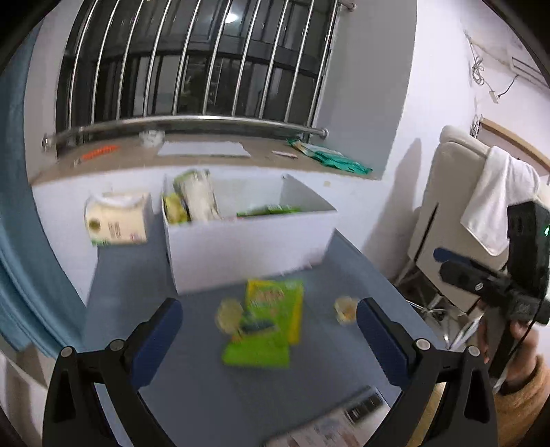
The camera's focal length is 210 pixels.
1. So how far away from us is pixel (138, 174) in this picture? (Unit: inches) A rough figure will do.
16 inches
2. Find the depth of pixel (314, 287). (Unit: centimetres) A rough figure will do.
37 centimetres
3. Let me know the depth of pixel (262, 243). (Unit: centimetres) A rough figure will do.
31 centimetres
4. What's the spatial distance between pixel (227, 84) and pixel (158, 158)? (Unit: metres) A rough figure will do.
0.54 metres
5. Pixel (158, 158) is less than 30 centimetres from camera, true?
No
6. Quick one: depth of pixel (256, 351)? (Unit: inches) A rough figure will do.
8 inches
